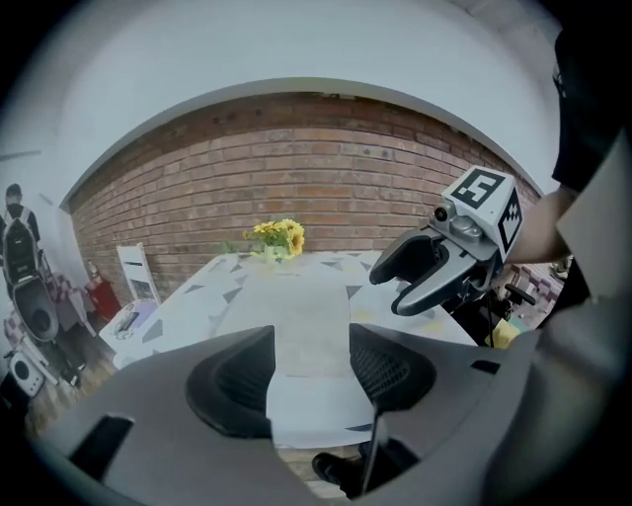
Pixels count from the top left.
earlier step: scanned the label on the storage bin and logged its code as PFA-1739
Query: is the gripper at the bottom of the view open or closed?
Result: it's open, with a clear gap between its two fingers.
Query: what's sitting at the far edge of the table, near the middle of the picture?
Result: it's a bunch of yellow flowers.
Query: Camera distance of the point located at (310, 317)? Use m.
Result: 0.322
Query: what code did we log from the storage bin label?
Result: PFA-1739
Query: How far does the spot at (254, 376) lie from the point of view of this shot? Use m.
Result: 0.064
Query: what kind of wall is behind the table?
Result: it's a red-brown brick wall with white above it.
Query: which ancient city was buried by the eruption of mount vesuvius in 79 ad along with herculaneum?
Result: pompeii
